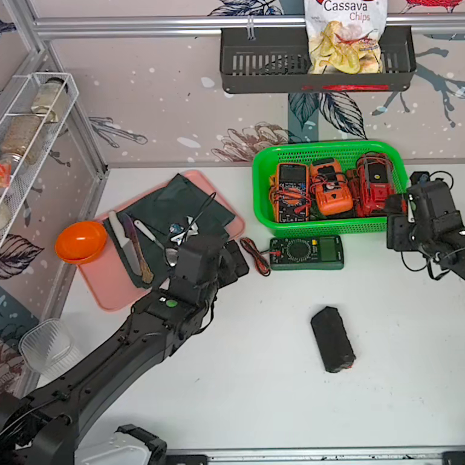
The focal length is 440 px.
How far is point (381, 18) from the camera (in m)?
0.86
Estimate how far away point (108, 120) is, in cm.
117.7
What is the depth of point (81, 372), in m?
0.49
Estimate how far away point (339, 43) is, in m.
0.86
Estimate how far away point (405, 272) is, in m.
0.76
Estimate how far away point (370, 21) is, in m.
0.85
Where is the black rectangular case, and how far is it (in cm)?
(337, 351), 87.0 cm
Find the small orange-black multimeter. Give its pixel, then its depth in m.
(289, 184), 1.059 m
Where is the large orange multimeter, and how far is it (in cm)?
(332, 193), 104.5 cm
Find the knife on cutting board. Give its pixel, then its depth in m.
(124, 227), 1.085 m
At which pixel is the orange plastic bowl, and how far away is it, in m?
(81, 241), 1.031 m
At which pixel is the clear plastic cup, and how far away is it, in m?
(40, 346), 0.935 m
